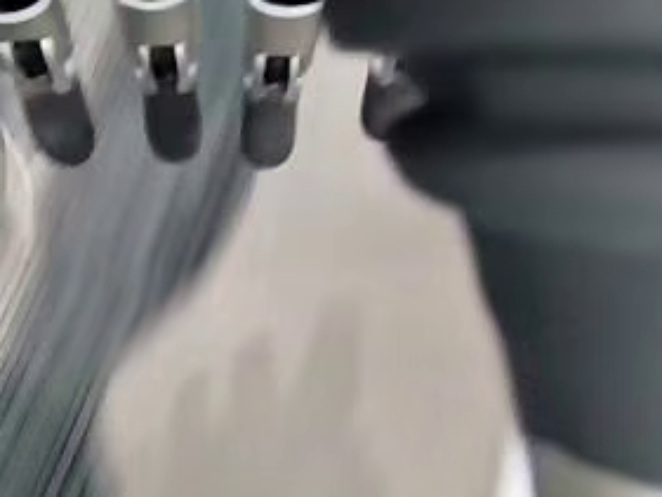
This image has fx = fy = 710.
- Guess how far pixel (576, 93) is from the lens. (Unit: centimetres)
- In camera coordinates, pixel (576, 93) has a depth of 5.8 centimeters.
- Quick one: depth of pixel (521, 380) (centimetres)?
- The camera is separated from pixel (521, 380) by 7.8 centimeters.
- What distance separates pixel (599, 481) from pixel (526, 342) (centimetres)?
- The distance of pixel (599, 481) from pixel (526, 342) is about 1.5 centimeters.
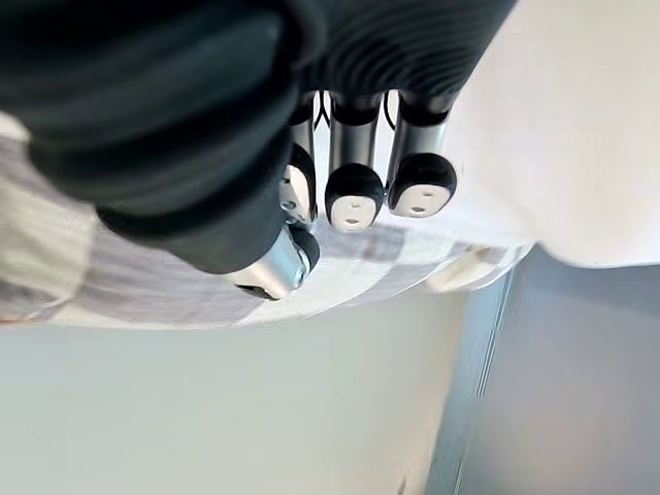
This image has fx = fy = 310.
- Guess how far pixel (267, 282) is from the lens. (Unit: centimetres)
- In camera coordinates, pixel (267, 282) has a depth of 10.6 centimeters.
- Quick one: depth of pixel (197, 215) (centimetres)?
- The camera is separated from pixel (197, 215) by 6.4 centimeters.
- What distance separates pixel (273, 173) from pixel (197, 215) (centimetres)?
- The distance of pixel (273, 173) from pixel (197, 215) is about 1.9 centimeters.
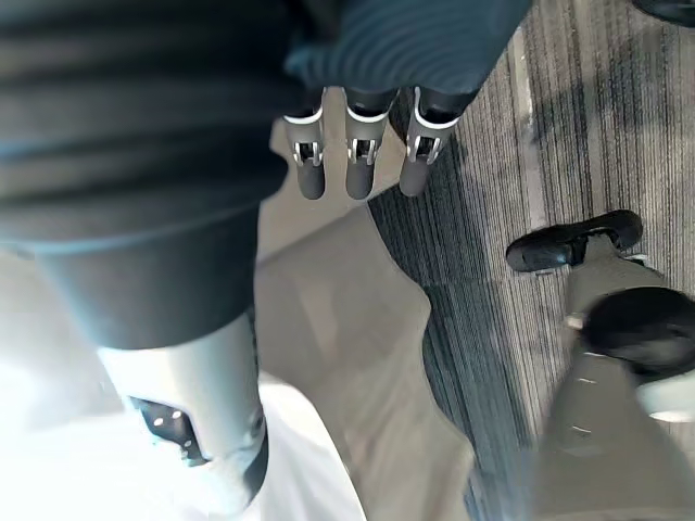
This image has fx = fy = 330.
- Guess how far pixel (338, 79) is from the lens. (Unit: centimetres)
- In camera coordinates, pixel (338, 79) has a depth of 6.3 centimeters.
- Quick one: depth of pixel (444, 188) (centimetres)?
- The camera is separated from pixel (444, 188) by 61.5 centimeters.
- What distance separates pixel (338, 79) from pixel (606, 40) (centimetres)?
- The distance of pixel (338, 79) from pixel (606, 40) is about 60.8 centimeters.
